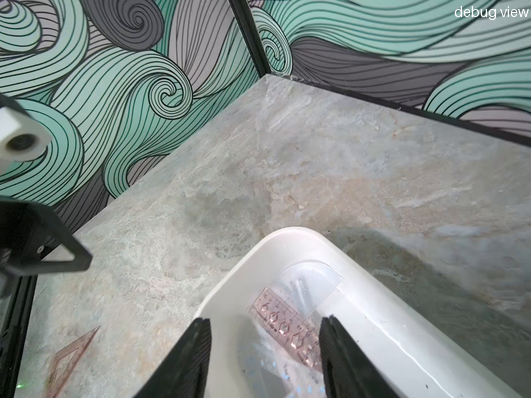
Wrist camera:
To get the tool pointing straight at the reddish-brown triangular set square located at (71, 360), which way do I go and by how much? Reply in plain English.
The horizontal and vertical correction to target the reddish-brown triangular set square located at (71, 360) is 29.2 cm left and 27.3 cm down.

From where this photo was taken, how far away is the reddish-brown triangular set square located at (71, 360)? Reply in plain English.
The distance from the camera to the reddish-brown triangular set square located at (71, 360) is 34.8 cm.

